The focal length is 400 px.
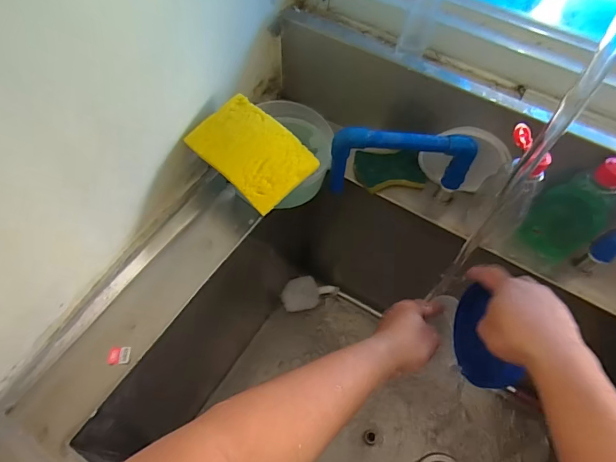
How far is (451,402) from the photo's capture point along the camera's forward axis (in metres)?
0.791

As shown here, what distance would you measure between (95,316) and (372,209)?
528 millimetres

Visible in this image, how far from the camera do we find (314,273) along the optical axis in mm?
890

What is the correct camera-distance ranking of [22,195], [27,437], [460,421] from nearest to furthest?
[22,195] < [27,437] < [460,421]

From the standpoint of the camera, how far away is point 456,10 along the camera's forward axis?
552 mm

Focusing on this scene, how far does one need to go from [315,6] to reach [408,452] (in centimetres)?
79.3

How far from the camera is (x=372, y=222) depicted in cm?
82.7

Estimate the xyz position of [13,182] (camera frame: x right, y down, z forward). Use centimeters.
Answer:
(-24.6, -4.0, 33.5)

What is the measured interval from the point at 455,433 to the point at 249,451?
63.8cm

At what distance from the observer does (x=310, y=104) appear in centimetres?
68.0

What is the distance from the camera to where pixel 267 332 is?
857mm

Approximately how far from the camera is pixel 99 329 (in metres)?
0.465

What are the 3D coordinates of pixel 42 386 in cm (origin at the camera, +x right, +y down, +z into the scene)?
(-28.4, 16.6, 42.8)

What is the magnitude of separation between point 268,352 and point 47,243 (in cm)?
54.6

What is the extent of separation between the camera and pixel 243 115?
506mm

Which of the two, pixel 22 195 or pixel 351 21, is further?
pixel 351 21

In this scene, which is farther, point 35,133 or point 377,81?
point 377,81

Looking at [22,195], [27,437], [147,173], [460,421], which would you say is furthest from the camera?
[460,421]

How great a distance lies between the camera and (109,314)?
0.474m

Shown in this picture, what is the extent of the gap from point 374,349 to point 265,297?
477mm

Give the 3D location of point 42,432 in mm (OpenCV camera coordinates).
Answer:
(-264, 200, 399)

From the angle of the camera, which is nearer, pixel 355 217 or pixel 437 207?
pixel 437 207

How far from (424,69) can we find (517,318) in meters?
0.323
